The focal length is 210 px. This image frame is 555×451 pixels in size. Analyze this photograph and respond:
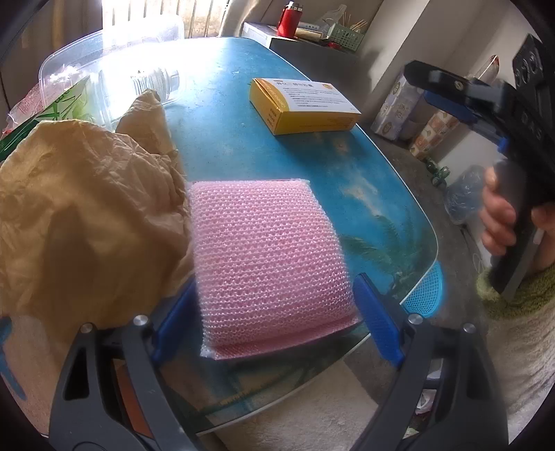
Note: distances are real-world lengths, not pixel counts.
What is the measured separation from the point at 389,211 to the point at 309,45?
37.24 inches

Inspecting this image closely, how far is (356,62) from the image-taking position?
896 millimetres

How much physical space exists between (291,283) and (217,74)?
285 mm

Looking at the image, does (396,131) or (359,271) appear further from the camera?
(396,131)

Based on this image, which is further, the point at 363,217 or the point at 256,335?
the point at 363,217

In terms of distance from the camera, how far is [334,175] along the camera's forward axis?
0.197 m

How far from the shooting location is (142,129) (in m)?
0.111

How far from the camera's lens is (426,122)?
113.8cm

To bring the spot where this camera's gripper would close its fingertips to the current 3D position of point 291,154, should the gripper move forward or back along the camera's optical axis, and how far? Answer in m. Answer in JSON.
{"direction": "forward", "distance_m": 0.062}

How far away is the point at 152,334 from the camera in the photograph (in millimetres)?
60

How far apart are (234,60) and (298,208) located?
12.43 inches

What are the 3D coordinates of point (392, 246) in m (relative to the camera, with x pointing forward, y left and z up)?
(0.178, -0.106, -0.025)

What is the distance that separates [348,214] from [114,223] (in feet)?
0.553

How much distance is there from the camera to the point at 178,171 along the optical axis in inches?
4.95

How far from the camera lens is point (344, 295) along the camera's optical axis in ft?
0.321

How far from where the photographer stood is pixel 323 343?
12.2cm

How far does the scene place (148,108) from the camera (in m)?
0.111

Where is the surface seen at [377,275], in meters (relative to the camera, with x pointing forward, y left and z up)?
(0.158, -0.081, -0.046)

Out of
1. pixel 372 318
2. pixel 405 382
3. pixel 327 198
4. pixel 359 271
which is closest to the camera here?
pixel 405 382

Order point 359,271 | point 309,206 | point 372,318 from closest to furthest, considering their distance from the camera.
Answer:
point 372,318 → point 309,206 → point 359,271

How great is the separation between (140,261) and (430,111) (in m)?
1.717

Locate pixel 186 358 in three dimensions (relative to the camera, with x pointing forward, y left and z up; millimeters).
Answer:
(95, 53, -80)

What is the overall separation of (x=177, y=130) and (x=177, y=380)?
0.196 meters

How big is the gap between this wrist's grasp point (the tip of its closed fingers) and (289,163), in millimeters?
102

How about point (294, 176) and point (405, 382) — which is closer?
point (405, 382)

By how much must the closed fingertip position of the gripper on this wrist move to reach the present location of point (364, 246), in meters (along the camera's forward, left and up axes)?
(0.037, -0.071, 0.013)

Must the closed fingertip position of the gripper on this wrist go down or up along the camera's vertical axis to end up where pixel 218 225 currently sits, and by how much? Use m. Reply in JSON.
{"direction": "up", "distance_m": 0.032}
